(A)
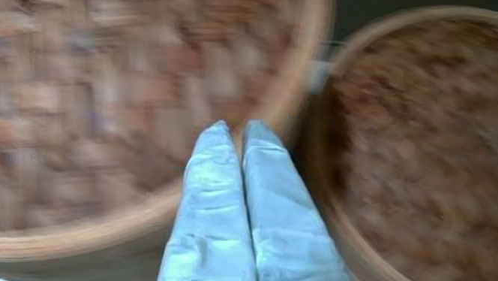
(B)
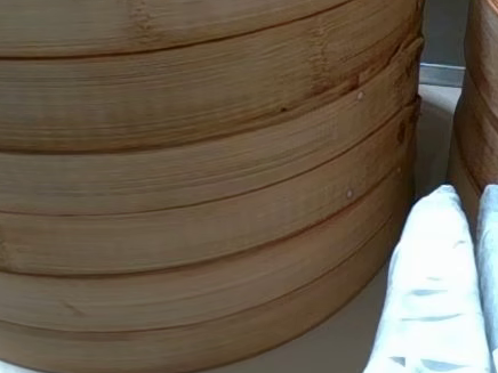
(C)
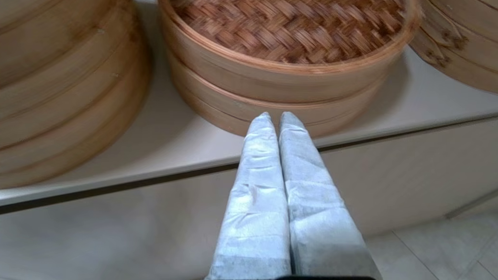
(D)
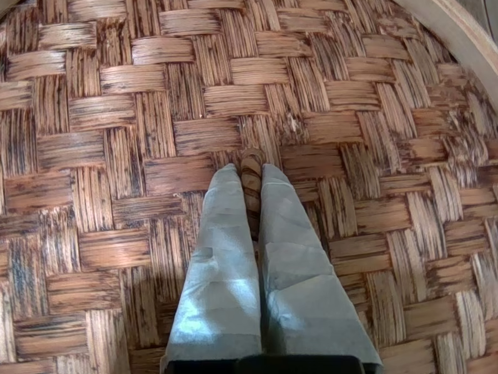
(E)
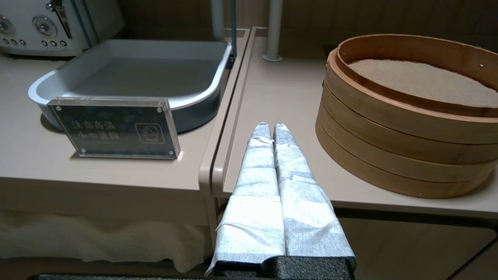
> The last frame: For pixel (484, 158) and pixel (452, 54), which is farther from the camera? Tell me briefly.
Comparing how far pixel (484, 158) and pixel (452, 54) are from the camera, the farther is pixel (452, 54).
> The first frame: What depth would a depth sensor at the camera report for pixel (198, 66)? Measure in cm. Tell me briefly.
Looking through the camera, pixel (198, 66) is about 23.8 cm away.
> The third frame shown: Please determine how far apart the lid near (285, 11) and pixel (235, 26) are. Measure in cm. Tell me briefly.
Measured in 3D, the distance from the lid near (285, 11) to pixel (235, 26) is 5.6 cm.
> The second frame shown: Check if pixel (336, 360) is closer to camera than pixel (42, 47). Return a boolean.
false
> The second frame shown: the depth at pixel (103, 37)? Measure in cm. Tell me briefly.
The camera is separated from pixel (103, 37) by 22.6 cm.
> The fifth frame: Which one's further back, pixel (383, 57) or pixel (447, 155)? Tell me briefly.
As for pixel (383, 57) and pixel (447, 155), the farther away is pixel (383, 57).
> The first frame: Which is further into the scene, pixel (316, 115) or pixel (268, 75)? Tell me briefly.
From the camera's viewpoint, the farther of pixel (316, 115) and pixel (268, 75) is pixel (316, 115).
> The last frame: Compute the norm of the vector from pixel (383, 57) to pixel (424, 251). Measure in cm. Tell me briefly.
As the crow flies, pixel (383, 57) to pixel (424, 251) is 34.5 cm.
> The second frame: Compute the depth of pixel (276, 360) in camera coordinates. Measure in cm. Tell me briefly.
The distance between the lens and pixel (276, 360) is 34.2 cm.
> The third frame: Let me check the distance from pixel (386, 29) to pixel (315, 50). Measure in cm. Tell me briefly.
The straight-line distance between pixel (386, 29) and pixel (315, 50) is 8.2 cm.
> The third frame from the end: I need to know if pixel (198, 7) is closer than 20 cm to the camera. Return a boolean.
false
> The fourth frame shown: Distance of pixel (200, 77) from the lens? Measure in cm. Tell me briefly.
Pixel (200, 77) appears at a camera distance of 14.6 cm.
